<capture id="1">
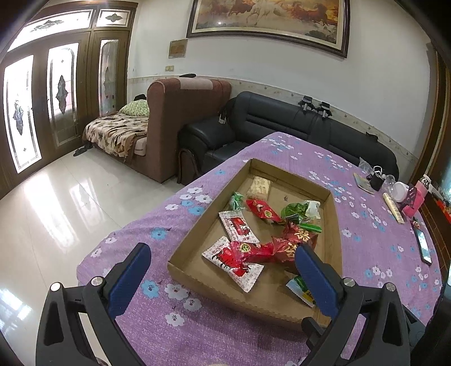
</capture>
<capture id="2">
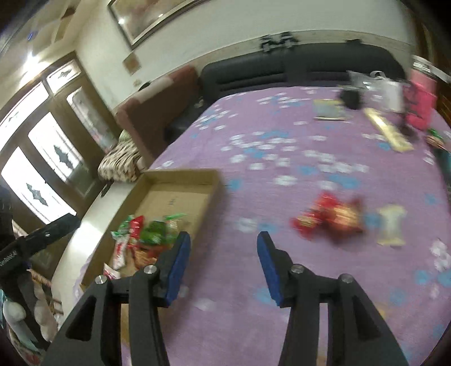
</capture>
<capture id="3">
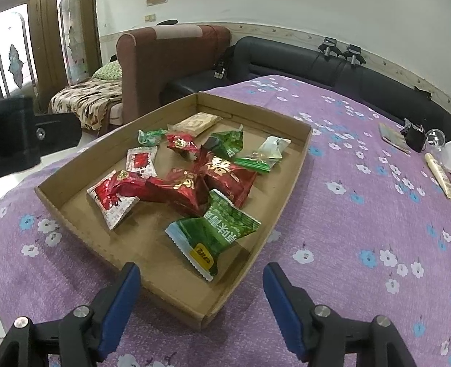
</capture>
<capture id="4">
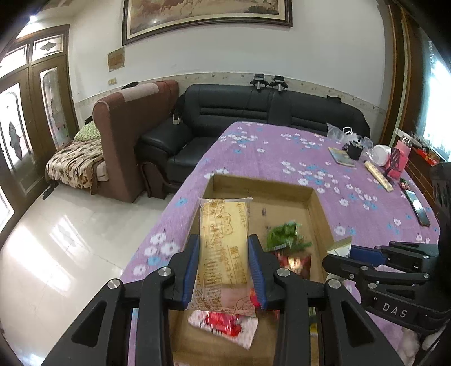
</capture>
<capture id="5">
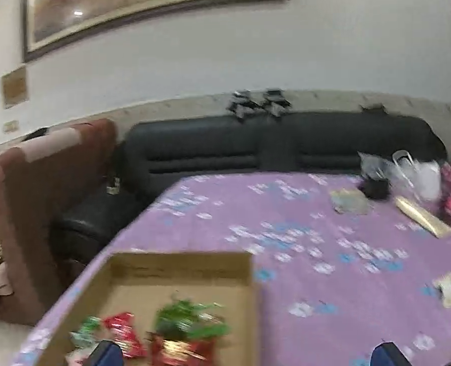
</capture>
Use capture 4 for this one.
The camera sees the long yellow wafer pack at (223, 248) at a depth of 0.12 m.
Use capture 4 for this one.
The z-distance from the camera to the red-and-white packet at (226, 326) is 0.14 m.
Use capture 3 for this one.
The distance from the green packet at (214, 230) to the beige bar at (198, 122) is 0.20 m.
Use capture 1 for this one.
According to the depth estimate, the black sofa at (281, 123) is 1.42 m from the camera.
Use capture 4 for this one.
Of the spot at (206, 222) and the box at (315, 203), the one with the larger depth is the box at (315, 203).
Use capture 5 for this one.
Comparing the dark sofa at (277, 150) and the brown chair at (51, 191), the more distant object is the dark sofa.
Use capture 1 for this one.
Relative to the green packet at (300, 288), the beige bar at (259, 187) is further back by 0.15 m.
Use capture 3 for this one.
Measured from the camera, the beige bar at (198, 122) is 0.31 m away.
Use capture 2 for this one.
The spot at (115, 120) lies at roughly 2.64 m from the camera.
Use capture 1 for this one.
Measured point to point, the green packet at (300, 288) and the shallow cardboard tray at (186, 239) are 0.15 m apart.
